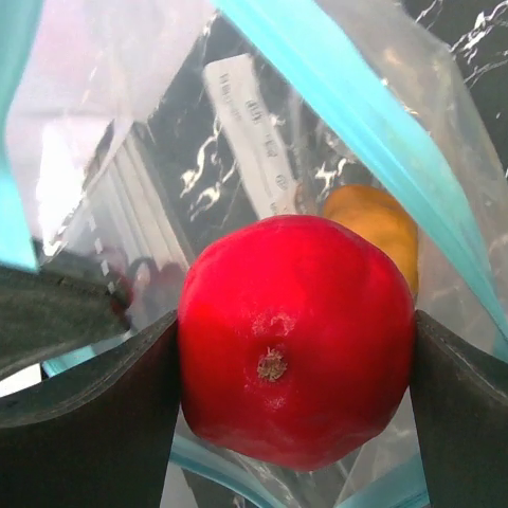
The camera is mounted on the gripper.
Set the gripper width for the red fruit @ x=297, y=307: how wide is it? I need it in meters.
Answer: 0.062
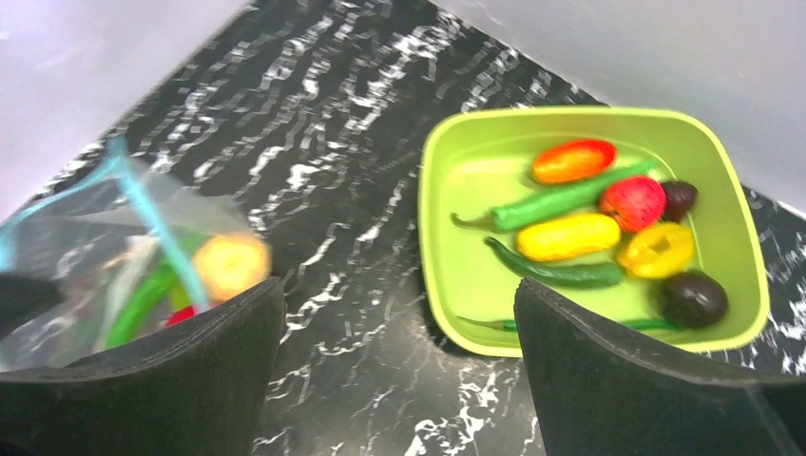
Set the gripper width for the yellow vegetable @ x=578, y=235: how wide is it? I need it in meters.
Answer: 0.046
